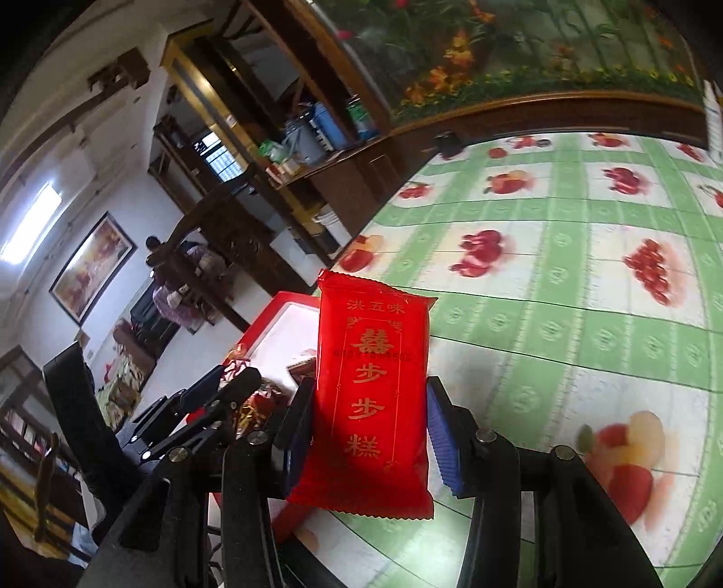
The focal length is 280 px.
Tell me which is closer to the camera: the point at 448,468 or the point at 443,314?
the point at 448,468

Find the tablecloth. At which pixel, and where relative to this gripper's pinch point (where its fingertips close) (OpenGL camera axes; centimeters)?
(564, 317), offset (17.2, 3.1, -7.3)

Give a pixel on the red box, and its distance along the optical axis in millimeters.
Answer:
(266, 323), 414 millimeters

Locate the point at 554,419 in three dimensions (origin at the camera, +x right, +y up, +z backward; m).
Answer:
(0.135, -0.078, -0.159)

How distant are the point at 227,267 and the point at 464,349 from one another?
12.679 ft

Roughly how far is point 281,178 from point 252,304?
1287mm

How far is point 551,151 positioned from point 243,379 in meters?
0.601

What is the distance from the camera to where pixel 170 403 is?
0.570 feet

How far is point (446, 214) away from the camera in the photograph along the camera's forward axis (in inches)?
16.02

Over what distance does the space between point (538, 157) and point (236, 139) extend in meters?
2.212

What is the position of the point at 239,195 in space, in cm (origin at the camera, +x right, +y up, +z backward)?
(-192.8, 173.3, -357.5)

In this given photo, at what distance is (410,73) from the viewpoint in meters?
0.984

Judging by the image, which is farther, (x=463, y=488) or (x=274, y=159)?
(x=274, y=159)

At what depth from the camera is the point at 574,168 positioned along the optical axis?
12.50 inches

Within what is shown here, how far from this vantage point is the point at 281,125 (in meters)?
1.786

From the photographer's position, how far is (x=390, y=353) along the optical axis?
0.381 feet

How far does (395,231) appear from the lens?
0.454 metres

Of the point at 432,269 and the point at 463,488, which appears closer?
the point at 463,488

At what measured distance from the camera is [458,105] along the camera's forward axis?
992mm
